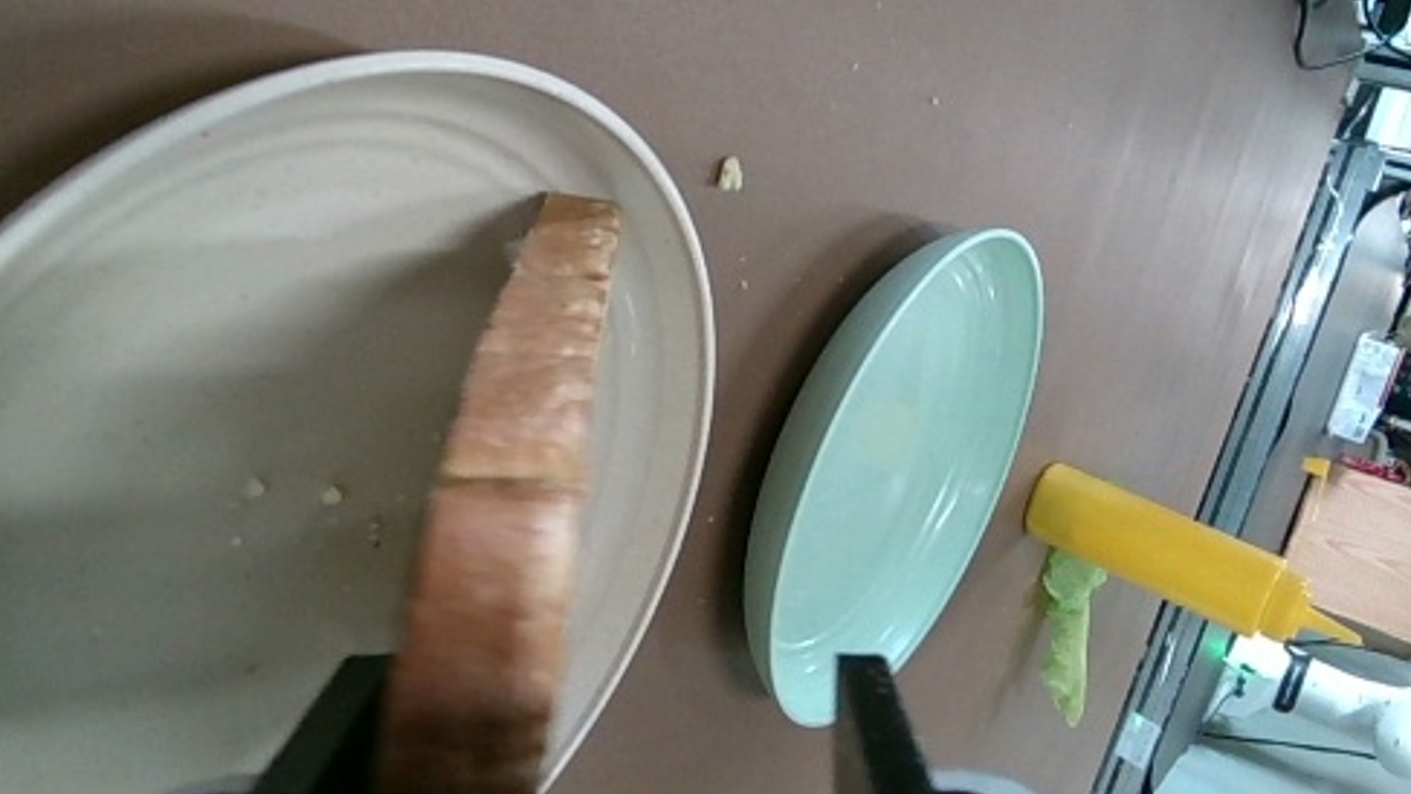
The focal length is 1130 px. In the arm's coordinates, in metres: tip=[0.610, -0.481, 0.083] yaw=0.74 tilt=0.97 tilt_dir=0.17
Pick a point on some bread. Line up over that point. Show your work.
Bread: at (514, 589)
Spot straight below the gripper: (283, 474)
Error right in the image ≈ -0.014 m (measured in the arm's xy plane; from this camera angle, the point appears right of the landing spot)
Error up in the image ≈ 0.034 m (measured in the arm's xy plane; from this camera angle, the point appears below the landing spot)
Image right, in the arm's axes = (cos(yaw), sin(yaw)) = (cos(0.74), sin(0.74)) = (0.738, 0.674)
Image up, in the arm's axes = (-sin(yaw), cos(yaw)) = (-0.674, 0.738)
Move = error right · image right + error up · image up = -0.014 · (0.738, 0.674) + 0.034 · (-0.674, 0.738) = (-0.033, 0.016) m
New position = tip + move = (0.610, -0.481) + (-0.033, 0.016) = (0.577, -0.465) m
Distance to move = √((-0.033)² + 0.016²) = 0.037 m
Lined up to begin with (within 0.02 m)? 0.037 ≥ 0.02, so no
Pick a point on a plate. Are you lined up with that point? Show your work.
Plate: at (131, 444)
Spot straight below the gripper: (283, 474)
Error right in the image ≈ -0.024 m
Error up in the image ≈ 0.023 m
Image right, in the arm's axes = (cos(yaw), sin(yaw)) = (cos(0.74), sin(0.74)) = (0.738, 0.674)
Image up, in the arm's axes = (-sin(yaw), cos(yaw)) = (-0.674, 0.738)
Move = error right · image right + error up · image up = -0.024 · (0.738, 0.674) + 0.023 · (-0.674, 0.738) = (-0.033, 0.001) m
New position = tip + move = (0.610, -0.481) + (-0.033, 0.001) = (0.577, -0.480) m
Distance to move = √((-0.033)² + 0.001²) = 0.033 m
Lined up (within 0.02 m)? 0.033 ≥ 0.02, so no
